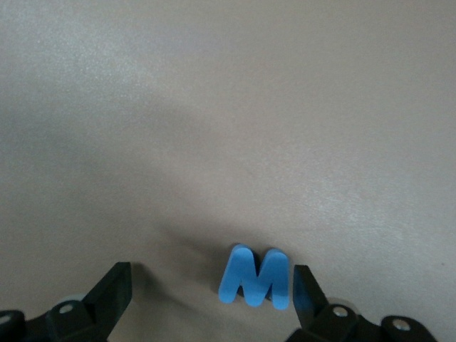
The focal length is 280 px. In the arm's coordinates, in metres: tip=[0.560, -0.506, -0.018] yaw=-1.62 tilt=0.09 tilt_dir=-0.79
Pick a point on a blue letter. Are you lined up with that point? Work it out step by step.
Blue letter: pixel (256, 276)
Spot straight below the gripper: (212, 278)
Offset right in the image ≈ 0.023 m
Offset up in the image ≈ 0.008 m
Image right, in the arm's axes = (cos(yaw), sin(yaw)) = (cos(-1.62), sin(-1.62)) = (-0.049, -0.999)
Image up, in the arm's axes = (-sin(yaw), cos(yaw)) = (0.999, -0.049)
Move = offset right × image right + offset up × image up = 0.023 × (-0.049, -0.999) + 0.008 × (0.999, -0.049) = (0.007, -0.023) m
Target = tip + move = (0.560, -0.506) + (0.007, -0.023) = (0.567, -0.529) m
Length of the move = √(0.007² + (-0.023)²) = 0.024 m
Lined up (within 0.02 m)? 0.024 ≥ 0.02, so no
